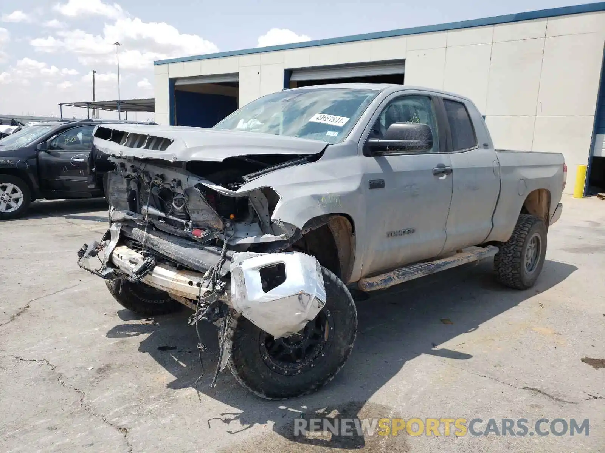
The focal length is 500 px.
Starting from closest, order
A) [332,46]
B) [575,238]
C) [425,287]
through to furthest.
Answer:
[425,287]
[575,238]
[332,46]

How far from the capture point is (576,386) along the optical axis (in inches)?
136

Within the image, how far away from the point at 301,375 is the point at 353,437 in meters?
0.50

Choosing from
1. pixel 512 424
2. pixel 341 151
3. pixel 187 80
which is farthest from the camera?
pixel 187 80

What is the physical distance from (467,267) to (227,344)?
464cm

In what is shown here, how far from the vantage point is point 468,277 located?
6.17 m

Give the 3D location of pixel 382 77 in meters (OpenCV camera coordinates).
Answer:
(3.26, -6.10, 20.36)

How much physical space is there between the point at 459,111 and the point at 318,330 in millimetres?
2848

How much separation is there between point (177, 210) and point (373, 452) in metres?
1.91

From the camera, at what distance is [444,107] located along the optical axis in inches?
181

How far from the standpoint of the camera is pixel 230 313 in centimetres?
289

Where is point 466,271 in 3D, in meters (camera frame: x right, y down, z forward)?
(2.11, 0.59, 6.44)

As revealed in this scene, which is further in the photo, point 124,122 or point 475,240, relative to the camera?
point 124,122

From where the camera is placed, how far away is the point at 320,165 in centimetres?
329

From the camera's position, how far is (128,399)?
3.09m

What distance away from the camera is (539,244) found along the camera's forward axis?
19.1 ft

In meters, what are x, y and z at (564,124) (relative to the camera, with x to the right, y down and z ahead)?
(7.55, -2.96, 14.37)

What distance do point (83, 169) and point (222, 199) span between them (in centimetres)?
687

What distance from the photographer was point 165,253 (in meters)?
3.26

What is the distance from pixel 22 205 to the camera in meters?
8.84

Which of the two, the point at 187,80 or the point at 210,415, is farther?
the point at 187,80

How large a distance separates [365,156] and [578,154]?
43.2 ft

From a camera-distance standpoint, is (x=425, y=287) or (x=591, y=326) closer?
(x=591, y=326)
